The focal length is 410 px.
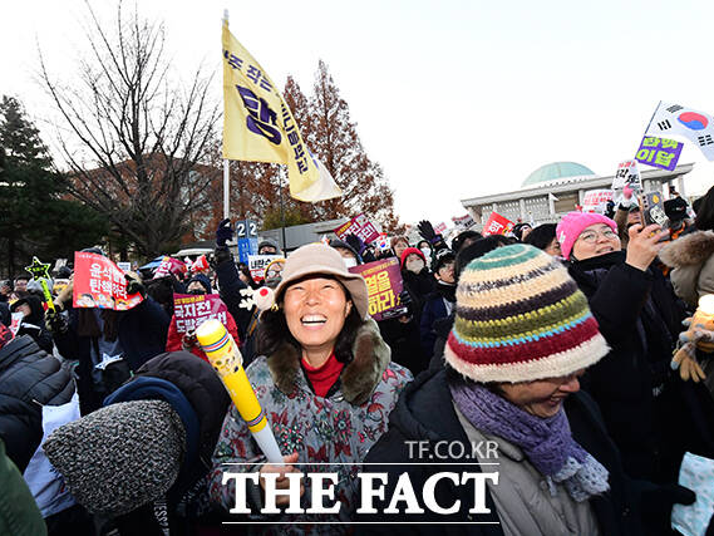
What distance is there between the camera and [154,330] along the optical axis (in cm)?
416

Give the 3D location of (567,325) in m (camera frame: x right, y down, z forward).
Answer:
(0.63, 0.17, 1.22)

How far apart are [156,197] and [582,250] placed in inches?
703

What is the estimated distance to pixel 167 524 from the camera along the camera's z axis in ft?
5.31

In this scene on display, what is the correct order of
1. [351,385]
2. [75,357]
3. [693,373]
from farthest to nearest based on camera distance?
[75,357], [693,373], [351,385]

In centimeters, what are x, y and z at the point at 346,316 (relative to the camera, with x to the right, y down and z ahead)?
(-5, 24, 205)

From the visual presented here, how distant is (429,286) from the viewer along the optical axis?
18.2 ft

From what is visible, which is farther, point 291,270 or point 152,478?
point 291,270

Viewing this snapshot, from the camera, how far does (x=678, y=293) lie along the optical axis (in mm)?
2528

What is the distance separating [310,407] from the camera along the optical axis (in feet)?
5.76

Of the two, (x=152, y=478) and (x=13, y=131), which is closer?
(x=152, y=478)

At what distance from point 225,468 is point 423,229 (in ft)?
21.2

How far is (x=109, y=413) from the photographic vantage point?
1281 mm

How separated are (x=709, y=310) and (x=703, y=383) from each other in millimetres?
430

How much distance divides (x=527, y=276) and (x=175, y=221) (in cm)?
1862

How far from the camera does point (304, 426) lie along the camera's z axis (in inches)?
68.0

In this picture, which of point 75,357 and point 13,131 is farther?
point 13,131

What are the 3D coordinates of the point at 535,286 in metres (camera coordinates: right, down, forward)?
(0.53, 0.06, 1.22)

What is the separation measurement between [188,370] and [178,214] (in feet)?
58.8

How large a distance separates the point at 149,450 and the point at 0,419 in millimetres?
879

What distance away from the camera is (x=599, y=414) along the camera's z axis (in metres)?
1.54

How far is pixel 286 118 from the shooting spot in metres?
6.02

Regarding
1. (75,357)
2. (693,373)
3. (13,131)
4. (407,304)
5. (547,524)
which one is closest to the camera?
(547,524)
